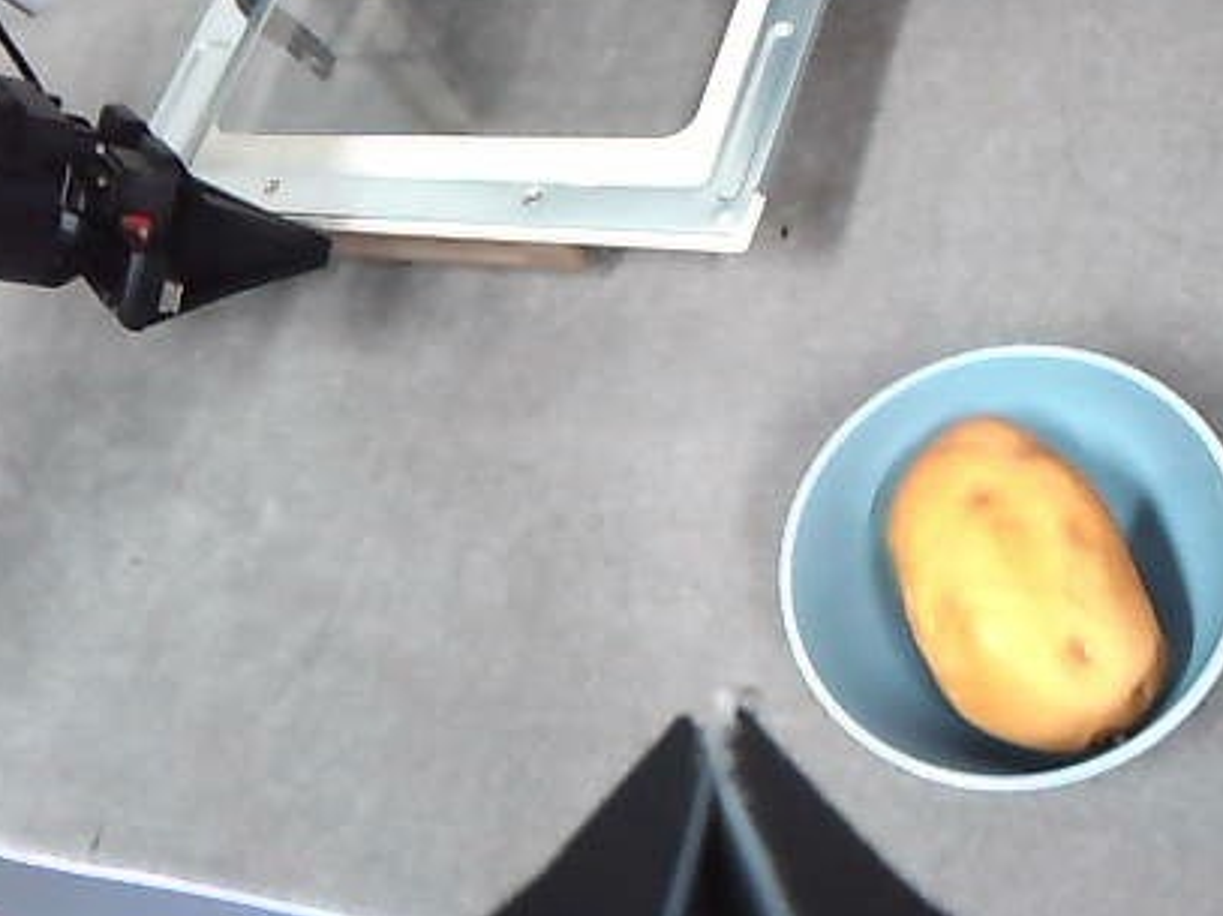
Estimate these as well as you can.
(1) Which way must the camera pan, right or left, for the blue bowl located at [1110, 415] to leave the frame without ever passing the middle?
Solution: left
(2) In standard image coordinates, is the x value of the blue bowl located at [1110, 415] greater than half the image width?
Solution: yes
